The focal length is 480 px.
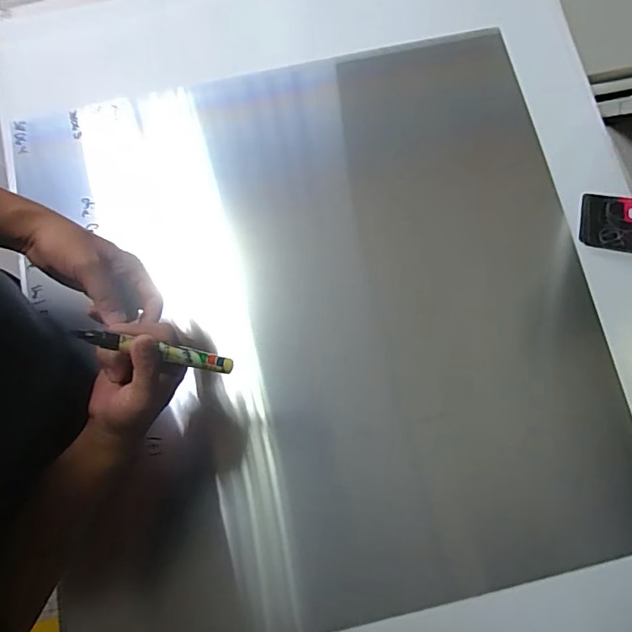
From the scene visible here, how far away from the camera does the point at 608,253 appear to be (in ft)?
1.967

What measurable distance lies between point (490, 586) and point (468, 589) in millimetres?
25

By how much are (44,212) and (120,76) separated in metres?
0.378

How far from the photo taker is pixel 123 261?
0.452 meters

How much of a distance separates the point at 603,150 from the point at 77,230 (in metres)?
0.653

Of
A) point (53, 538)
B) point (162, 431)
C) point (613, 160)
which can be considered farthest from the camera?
point (613, 160)

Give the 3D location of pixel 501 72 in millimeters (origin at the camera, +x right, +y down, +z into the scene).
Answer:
(254, -331, 656)

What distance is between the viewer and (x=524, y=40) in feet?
2.214

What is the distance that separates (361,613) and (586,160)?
646 millimetres

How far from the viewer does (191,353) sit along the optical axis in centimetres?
42.1

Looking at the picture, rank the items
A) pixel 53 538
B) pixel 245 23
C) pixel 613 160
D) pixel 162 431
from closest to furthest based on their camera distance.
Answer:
pixel 53 538
pixel 162 431
pixel 613 160
pixel 245 23

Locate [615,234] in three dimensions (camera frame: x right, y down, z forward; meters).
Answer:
(0.378, -0.102, 0.597)

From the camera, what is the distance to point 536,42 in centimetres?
66.9

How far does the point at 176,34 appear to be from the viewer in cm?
70.9

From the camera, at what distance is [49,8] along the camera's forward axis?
0.684 meters

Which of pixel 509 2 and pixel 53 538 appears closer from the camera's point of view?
pixel 53 538

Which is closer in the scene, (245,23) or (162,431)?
(162,431)

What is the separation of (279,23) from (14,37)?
0.361 metres

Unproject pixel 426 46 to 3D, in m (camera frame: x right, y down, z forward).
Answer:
(0.151, -0.368, 0.662)

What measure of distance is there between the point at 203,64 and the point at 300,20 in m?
0.155

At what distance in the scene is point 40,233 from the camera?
16.56 inches

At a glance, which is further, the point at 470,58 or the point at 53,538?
the point at 470,58

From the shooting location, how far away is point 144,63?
2.342 ft
